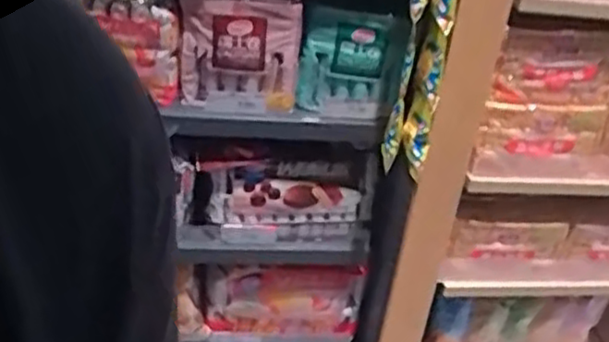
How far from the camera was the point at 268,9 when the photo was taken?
1.076m

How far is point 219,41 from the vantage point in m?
1.094

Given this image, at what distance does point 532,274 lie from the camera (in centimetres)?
131.6

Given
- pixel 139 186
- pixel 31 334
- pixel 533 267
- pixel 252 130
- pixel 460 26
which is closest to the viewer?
pixel 31 334

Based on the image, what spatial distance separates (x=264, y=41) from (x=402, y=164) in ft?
0.929

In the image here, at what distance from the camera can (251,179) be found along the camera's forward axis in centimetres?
125.0

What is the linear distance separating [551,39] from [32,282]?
929mm

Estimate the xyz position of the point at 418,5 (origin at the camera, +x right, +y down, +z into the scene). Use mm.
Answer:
(158, -230, 1009)

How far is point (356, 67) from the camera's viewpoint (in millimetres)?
1151

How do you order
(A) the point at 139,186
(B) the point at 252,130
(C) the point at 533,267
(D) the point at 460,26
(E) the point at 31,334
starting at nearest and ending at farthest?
(E) the point at 31,334 < (A) the point at 139,186 < (D) the point at 460,26 < (B) the point at 252,130 < (C) the point at 533,267

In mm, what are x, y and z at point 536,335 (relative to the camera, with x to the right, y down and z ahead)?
(447, 318, 1402)

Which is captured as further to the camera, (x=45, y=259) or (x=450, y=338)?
(x=450, y=338)

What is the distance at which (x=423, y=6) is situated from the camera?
39.44 inches

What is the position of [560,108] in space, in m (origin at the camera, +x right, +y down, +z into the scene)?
(0.389, -0.095, 1.103)

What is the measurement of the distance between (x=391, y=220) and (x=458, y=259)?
0.480ft

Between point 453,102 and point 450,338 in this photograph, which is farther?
point 450,338

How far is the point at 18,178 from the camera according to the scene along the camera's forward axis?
0.793 feet

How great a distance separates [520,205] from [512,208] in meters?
0.015

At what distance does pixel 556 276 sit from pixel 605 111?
0.346 metres

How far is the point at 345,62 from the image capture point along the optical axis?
3.767 feet

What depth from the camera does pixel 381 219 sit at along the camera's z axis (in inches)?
50.33

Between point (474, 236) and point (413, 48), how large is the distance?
0.369 meters

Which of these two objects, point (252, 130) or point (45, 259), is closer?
point (45, 259)
